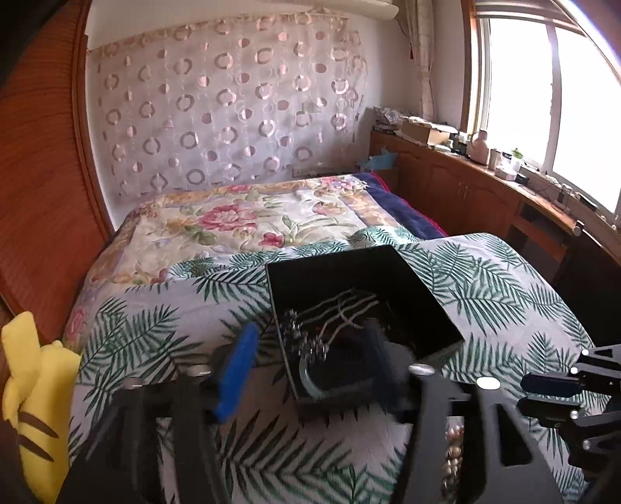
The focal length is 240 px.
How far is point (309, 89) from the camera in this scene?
154.8 cm

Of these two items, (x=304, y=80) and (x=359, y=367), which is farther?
(x=304, y=80)

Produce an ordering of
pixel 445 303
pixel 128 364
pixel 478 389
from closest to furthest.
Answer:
pixel 478 389 → pixel 128 364 → pixel 445 303

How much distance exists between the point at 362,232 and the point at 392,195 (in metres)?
0.507

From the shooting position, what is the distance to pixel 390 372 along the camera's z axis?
7.3 cm

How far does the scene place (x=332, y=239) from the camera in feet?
2.780

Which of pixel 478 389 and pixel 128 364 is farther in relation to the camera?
pixel 128 364

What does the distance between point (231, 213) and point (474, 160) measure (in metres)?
1.576

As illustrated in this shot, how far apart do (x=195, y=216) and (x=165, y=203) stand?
24.5cm

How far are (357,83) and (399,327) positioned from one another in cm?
214.7

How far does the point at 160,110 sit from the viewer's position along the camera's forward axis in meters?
1.272

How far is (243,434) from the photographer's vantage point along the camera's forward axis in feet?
0.461

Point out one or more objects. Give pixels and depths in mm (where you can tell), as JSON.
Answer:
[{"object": "black jewelry box", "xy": [361, 306], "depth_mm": 222}, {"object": "wooden counter", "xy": [505, 194], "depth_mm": 918}, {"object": "yellow plush toy", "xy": [35, 403]}, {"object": "flowered quilt", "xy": [248, 221], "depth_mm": 960}]

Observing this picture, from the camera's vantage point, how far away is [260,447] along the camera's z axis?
0.437ft

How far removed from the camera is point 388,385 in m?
0.070

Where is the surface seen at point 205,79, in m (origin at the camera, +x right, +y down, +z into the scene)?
(-0.779, -1.381, 1.261)

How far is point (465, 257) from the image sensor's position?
1.015 ft

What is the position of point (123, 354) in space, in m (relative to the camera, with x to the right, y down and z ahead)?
(-0.195, 0.095, 0.179)
